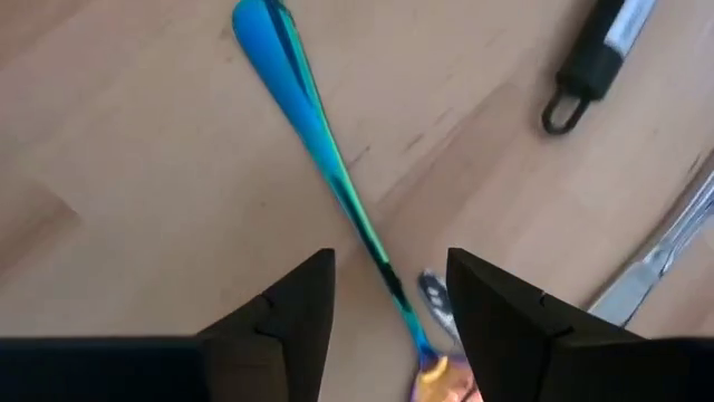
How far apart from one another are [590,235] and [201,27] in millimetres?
162

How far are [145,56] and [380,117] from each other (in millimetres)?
77

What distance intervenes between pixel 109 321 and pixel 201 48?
8.9 centimetres

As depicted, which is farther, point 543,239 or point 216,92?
point 543,239

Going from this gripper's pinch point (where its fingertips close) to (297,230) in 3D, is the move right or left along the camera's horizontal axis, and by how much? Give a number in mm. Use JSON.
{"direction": "left", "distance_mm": 31}

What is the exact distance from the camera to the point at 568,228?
0.14m

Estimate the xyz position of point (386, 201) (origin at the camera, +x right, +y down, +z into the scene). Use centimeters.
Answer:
(0.9, -0.1, 12.7)

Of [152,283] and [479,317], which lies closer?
[479,317]

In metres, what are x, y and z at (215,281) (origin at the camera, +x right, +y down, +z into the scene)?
(-0.046, 0.025, 0.116)

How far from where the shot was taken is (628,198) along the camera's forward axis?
0.15 m

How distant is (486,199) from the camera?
135 millimetres

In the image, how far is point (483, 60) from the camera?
134mm

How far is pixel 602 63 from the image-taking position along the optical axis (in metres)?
0.13

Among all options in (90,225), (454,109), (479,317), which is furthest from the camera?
(454,109)

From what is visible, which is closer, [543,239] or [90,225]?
[90,225]

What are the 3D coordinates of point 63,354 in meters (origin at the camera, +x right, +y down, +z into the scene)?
(-0.029, 0.015, 0.035)

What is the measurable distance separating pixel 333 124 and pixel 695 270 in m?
0.17

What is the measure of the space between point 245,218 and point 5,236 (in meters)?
0.07

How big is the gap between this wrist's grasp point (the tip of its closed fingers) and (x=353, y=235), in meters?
0.02

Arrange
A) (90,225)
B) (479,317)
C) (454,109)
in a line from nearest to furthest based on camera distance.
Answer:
(479,317), (90,225), (454,109)

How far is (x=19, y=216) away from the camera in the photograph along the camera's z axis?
0.343ft

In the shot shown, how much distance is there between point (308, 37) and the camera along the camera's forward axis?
121 mm

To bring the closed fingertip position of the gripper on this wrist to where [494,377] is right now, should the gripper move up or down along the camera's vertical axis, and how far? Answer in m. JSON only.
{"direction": "down", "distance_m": 0.018}

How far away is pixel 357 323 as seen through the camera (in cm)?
12.6

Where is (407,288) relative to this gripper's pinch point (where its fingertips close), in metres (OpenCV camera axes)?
(0.007, 0.011, 0.019)

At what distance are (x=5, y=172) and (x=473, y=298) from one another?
0.14 meters

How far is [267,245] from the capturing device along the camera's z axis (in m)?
0.12
